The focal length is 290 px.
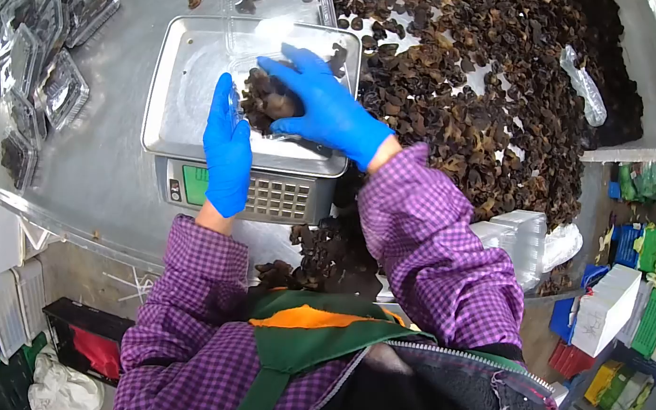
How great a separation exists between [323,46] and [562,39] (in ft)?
2.126

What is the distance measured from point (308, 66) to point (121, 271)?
1.516 metres

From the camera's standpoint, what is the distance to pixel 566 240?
1.931 feet

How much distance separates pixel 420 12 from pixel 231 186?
539mm

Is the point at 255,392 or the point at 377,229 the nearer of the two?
the point at 255,392

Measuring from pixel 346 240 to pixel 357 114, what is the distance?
288 mm

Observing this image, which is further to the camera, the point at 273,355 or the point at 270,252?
the point at 270,252

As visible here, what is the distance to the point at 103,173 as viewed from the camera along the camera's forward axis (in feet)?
1.585

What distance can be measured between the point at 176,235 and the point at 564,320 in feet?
7.954

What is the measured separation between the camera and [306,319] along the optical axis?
0.919ft

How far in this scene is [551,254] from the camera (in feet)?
1.940

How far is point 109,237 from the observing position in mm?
501

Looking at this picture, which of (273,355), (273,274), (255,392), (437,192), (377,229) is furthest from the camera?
(273,274)

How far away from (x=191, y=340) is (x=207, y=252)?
11.9cm

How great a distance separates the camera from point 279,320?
27.5 cm

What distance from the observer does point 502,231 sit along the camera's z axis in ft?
1.537

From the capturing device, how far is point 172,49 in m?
0.375

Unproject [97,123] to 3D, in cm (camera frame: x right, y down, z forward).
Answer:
(-50.7, -16.2, 46.7)

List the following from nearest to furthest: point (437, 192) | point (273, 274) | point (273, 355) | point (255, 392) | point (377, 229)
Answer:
point (255, 392) < point (273, 355) < point (437, 192) < point (377, 229) < point (273, 274)

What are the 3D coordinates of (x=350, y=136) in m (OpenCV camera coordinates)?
(0.025, -0.074, 0.313)

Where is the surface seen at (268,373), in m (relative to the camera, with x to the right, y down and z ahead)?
(-0.047, 0.139, 0.205)

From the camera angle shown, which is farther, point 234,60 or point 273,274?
point 273,274

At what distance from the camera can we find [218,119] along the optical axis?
336 millimetres
